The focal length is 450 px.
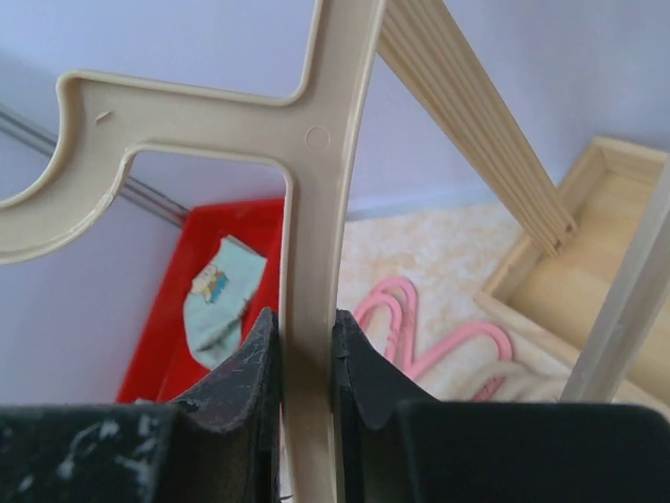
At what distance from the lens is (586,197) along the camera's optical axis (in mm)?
534

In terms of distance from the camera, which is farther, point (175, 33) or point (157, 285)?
point (157, 285)

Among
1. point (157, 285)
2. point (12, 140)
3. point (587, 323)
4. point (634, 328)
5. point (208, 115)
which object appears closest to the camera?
point (208, 115)

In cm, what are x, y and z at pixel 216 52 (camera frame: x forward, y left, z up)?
(52.0, 13.8, 22.9)

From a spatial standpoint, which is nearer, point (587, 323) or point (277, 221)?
point (587, 323)

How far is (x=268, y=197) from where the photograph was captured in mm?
827

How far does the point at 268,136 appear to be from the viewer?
0.110m

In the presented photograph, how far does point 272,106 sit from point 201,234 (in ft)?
2.829

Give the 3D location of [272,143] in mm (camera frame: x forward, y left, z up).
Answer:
(110, 15, 26)

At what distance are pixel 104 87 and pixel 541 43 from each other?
44.6 cm

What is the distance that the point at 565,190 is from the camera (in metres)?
0.512

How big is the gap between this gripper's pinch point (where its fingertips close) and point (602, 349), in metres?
0.098

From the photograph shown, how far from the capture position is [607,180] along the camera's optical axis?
1.749 feet

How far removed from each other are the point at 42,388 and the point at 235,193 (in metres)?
0.457

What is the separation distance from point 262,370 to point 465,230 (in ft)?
1.875

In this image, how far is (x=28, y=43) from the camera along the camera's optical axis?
0.554 m

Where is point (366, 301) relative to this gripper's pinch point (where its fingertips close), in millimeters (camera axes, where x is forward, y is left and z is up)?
(521, -53, -52)

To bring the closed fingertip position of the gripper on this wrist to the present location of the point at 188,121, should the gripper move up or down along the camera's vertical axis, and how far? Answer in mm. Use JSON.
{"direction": "up", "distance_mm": 52}

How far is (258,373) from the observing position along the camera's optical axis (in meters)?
0.089

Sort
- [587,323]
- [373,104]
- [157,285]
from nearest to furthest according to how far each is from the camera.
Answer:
[587,323] → [373,104] → [157,285]

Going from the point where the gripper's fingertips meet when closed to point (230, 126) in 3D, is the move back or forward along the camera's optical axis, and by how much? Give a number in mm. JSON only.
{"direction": "back", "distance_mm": 40}

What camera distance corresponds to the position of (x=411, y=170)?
65.3 cm

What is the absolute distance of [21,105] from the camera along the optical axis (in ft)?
2.236

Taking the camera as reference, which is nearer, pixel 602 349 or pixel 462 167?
pixel 602 349

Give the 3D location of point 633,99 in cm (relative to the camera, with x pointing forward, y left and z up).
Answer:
(46.9, -30.9, 15.7)

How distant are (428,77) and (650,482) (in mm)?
298

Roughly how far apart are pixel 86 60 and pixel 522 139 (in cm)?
53.0
